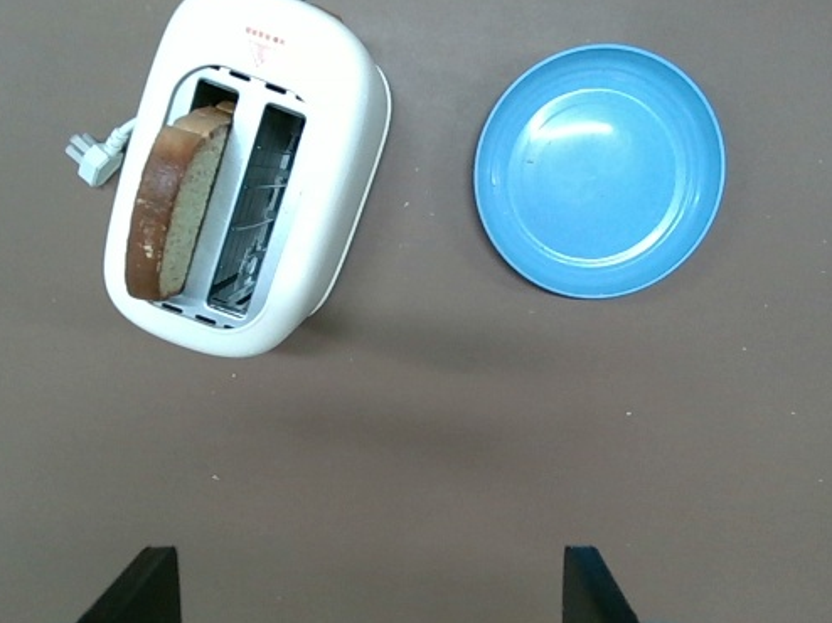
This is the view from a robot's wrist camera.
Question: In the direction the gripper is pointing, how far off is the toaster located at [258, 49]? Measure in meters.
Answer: Roughly 0.225 meters

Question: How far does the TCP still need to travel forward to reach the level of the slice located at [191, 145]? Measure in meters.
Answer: Roughly 0.181 meters

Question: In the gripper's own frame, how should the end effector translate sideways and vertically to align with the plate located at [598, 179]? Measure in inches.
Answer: Right 6.3 inches / up 5.5 inches

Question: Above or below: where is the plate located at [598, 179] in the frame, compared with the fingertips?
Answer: Above

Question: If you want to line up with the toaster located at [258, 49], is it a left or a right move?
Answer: Left

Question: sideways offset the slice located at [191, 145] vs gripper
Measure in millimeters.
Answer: Left 105 millimeters

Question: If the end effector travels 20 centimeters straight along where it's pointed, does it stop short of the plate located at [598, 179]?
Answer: Yes

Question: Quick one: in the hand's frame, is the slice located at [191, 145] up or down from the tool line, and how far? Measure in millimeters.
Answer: Up 133 millimeters

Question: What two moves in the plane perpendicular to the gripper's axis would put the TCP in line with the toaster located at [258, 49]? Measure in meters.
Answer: Left 0.079 meters / up 0.194 meters

